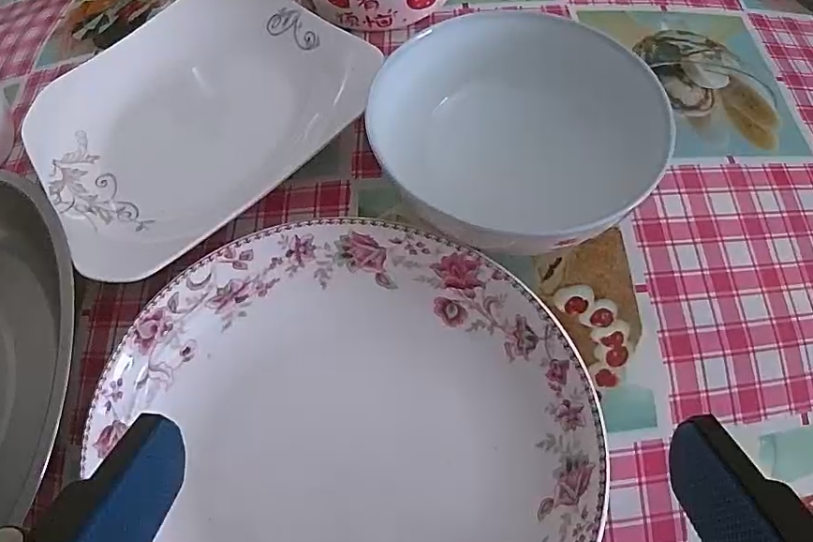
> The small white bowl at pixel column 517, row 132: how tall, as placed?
5.5cm
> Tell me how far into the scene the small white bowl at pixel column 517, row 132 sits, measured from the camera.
23.3cm
